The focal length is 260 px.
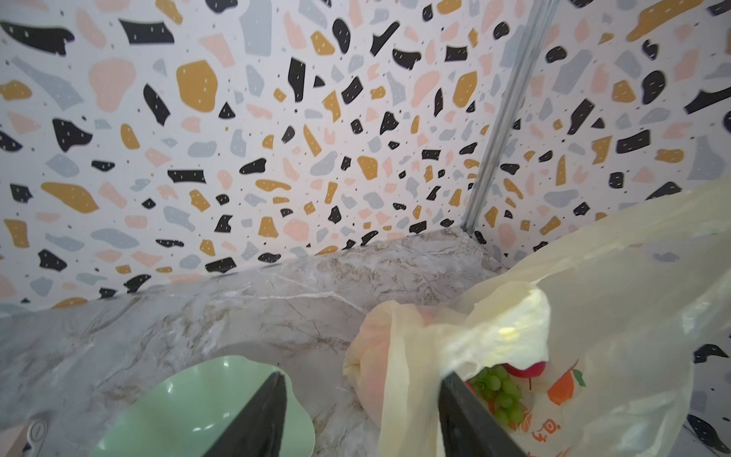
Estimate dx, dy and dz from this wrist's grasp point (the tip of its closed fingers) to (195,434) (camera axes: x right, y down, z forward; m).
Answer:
(-0.203, 0.175, 0.218)

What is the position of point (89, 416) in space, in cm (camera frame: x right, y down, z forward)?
(-35.4, 21.6, 33.2)

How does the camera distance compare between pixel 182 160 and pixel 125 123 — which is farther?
pixel 182 160

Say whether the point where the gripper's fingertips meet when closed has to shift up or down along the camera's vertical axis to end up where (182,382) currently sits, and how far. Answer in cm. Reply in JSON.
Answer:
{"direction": "down", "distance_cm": 11.7}

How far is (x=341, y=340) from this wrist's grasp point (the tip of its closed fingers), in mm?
362

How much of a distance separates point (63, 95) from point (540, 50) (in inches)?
31.16

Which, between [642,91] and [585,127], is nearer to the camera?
[642,91]

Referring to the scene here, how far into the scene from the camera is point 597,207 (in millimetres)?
481

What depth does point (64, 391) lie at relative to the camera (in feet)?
1.152

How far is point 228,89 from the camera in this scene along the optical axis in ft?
1.290

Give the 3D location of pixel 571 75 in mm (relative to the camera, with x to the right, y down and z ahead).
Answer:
(400, -289, 487)

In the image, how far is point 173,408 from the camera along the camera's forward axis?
1.015 ft

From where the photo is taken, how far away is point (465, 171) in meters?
0.692

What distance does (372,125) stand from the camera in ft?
1.695

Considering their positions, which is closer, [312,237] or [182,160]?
[182,160]

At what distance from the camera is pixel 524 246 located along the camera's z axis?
62.0 centimetres

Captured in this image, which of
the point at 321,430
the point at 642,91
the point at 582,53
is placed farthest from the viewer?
the point at 582,53

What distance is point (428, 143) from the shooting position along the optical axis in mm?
595

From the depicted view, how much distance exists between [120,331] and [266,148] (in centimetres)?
37.5

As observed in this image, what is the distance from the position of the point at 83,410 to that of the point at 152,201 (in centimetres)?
28.6

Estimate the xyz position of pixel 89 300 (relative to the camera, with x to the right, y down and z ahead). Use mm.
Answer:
(-501, 107, 471)

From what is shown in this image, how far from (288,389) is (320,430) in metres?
0.067

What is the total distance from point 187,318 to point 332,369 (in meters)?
0.274

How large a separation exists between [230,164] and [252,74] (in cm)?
14.2

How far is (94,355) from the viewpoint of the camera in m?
0.393

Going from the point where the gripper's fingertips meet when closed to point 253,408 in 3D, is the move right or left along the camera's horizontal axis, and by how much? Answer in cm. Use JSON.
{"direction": "left", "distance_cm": 3.1}

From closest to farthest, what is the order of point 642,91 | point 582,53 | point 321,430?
1. point 321,430
2. point 642,91
3. point 582,53
